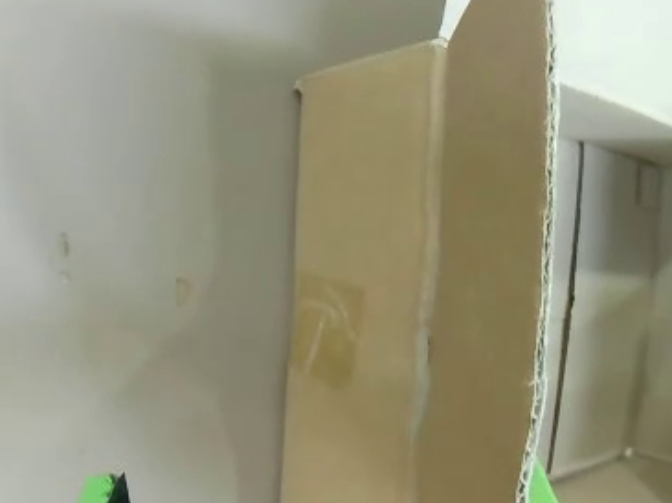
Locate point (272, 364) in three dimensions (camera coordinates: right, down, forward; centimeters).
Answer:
(-3.1, 5.5, 32.2)

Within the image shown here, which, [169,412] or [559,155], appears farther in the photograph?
[559,155]

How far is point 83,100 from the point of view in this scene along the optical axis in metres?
0.26

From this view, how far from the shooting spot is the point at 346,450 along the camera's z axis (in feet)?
0.91

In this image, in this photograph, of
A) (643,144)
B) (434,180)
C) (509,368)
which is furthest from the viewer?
(643,144)

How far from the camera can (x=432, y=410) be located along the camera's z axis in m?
0.21

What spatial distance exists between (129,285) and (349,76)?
131 mm

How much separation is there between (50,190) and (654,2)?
308mm

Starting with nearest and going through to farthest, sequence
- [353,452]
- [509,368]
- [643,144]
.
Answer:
[509,368] → [353,452] → [643,144]

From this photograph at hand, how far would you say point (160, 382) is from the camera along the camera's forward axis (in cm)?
28.9

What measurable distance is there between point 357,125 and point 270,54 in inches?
2.63

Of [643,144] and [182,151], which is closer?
[182,151]

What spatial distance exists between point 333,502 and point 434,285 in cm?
12.2

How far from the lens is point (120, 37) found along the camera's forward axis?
26.8cm

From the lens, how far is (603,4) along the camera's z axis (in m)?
0.28

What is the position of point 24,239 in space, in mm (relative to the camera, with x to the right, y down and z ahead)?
(-126, -6, 251)

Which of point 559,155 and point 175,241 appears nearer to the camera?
point 175,241

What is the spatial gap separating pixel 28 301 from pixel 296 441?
143mm

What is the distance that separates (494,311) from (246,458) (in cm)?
20.8

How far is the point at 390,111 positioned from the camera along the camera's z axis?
10.06 inches

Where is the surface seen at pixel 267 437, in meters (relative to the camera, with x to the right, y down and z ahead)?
(-0.033, 0.093, 0.323)

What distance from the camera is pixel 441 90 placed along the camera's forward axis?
0.22 meters

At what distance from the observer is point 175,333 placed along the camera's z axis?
0.29 meters
